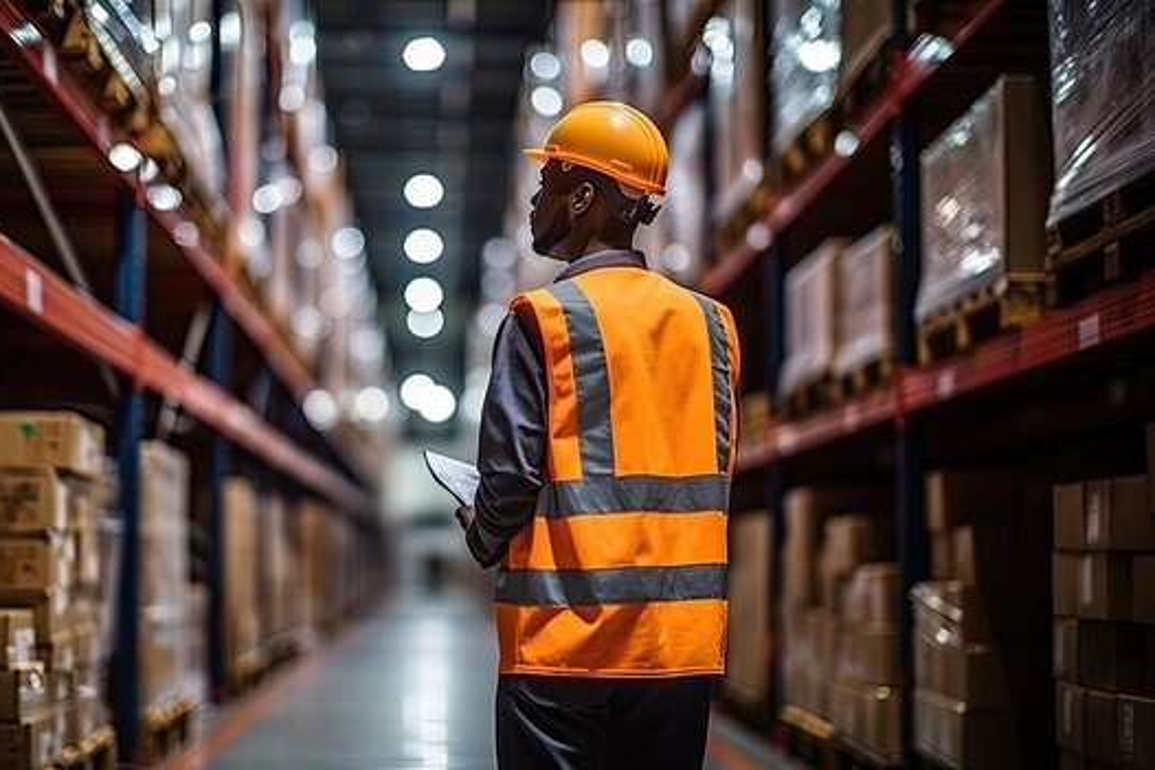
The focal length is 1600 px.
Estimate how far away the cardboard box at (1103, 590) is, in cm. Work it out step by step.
Edge pixels: (1103, 551), (1103, 620)
Real size ~ 18.3 cm
Apparent size = 620 - 551 = 69 px
Depth = focal length * real size / apparent size = 1600 * 18.3 / 69 = 424.3 cm
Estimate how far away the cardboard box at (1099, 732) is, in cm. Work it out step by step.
Edge pixels: (1100, 691), (1100, 762)
Real size ~ 18.7 cm
Apparent size = 762 - 691 = 71 px
Depth = focal length * real size / apparent size = 1600 * 18.7 / 71 = 421.4 cm
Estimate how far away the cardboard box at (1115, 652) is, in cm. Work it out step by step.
Edge pixels: (1110, 621), (1111, 691)
Real size ~ 18.7 cm
Apparent size = sqrt((1111 - 1110)**2 + (691 - 621)**2) = 70 px
Depth = focal length * real size / apparent size = 1600 * 18.7 / 70 = 427.4 cm
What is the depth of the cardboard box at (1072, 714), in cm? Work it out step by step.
Edge pixels: (1071, 684), (1069, 750)
Real size ~ 18.3 cm
Apparent size = sqrt((1071 - 1069)**2 + (750 - 684)**2) = 66 px
Depth = focal length * real size / apparent size = 1600 * 18.3 / 66 = 443.6 cm
